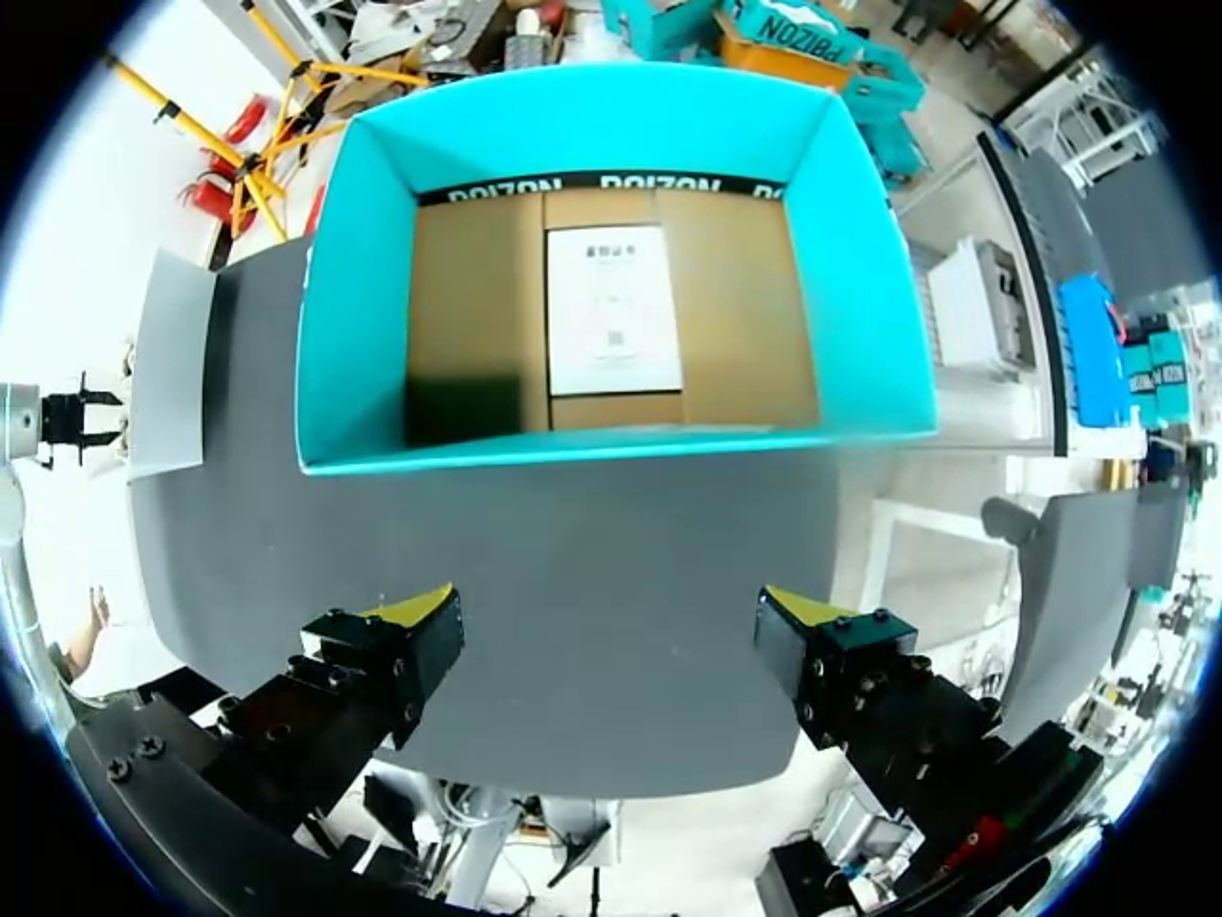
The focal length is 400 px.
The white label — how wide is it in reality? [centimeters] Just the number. 11.4
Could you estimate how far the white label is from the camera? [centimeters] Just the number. 34.5
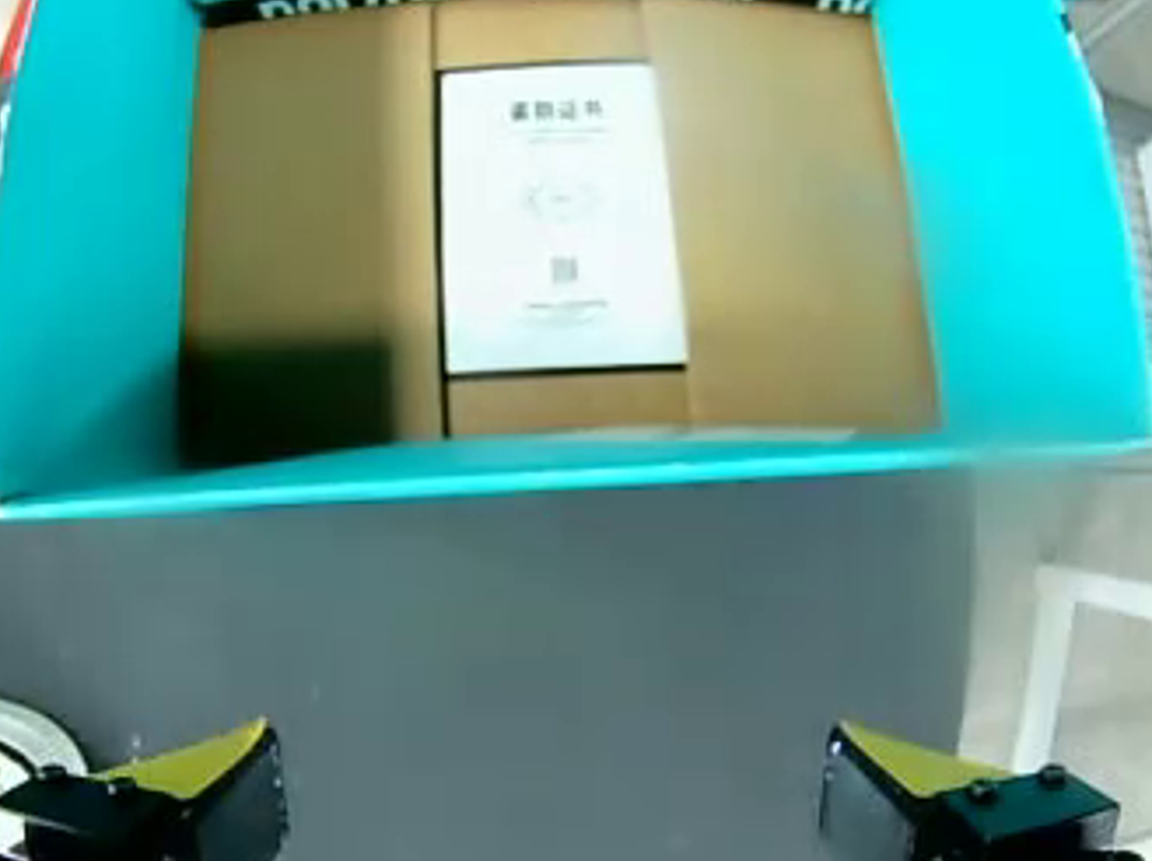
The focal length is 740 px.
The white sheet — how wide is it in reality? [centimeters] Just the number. 11.4
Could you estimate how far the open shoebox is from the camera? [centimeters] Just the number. 26.2
